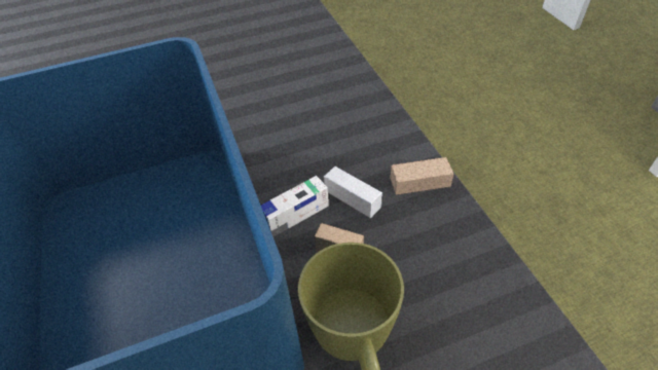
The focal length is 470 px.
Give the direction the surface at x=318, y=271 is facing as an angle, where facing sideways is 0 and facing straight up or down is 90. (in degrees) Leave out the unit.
6
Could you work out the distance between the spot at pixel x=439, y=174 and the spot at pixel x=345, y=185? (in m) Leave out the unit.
0.116
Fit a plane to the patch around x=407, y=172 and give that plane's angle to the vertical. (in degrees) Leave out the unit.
90
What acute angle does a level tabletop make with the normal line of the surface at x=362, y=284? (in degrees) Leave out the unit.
9
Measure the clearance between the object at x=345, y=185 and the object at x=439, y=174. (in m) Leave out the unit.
0.027
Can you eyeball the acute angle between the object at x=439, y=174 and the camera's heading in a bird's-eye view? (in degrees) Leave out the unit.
84
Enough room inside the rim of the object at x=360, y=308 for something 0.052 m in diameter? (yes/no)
yes
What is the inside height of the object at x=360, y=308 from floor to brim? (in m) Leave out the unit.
0.072
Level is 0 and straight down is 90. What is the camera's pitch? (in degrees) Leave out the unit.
49
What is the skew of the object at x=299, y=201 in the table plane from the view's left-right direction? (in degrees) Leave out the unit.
35
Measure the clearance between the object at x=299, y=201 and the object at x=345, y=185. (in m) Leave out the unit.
0.010
